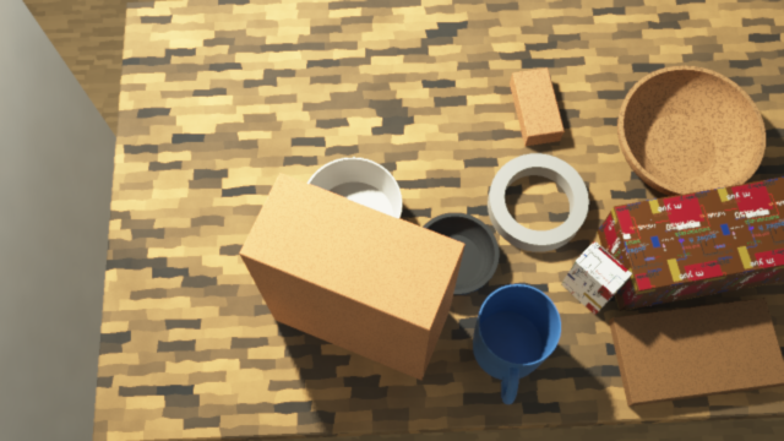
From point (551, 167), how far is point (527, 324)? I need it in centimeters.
17.7 cm.
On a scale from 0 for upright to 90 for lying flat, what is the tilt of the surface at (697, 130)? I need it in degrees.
89 deg.
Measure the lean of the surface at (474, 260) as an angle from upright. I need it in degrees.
88 deg.
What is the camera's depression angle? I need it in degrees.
69 deg.
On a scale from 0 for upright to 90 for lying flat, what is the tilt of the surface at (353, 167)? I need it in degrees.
7 deg.
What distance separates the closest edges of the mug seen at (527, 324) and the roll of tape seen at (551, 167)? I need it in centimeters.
7.1 cm.
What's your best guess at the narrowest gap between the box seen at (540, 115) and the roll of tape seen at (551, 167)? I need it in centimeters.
2.1 cm.
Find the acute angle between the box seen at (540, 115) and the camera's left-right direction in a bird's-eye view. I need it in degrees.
81 deg.
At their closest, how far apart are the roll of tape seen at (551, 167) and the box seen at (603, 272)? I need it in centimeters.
2.8 cm.
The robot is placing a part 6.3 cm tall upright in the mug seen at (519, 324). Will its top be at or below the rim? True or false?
True.
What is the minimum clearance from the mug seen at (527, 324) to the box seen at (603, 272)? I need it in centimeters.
5.1 cm.
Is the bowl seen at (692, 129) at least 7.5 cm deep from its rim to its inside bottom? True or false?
False.
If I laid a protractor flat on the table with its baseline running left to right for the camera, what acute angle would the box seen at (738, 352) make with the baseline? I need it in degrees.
7 deg.
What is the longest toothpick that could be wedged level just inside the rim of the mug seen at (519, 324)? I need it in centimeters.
7.6 cm.
